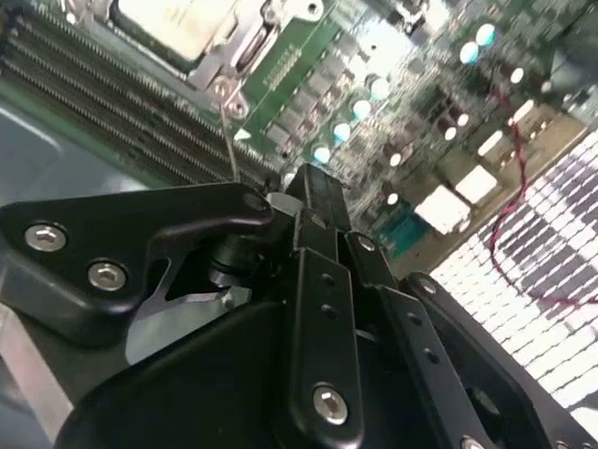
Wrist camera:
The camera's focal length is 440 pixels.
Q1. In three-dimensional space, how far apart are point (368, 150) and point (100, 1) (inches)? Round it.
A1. Around 6 in

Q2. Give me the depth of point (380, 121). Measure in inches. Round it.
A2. Around 9 in

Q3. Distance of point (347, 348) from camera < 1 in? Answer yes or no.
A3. No

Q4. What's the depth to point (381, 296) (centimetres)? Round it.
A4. Around 10 cm

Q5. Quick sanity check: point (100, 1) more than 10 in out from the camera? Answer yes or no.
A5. No

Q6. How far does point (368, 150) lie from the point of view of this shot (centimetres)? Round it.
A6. Around 22 cm

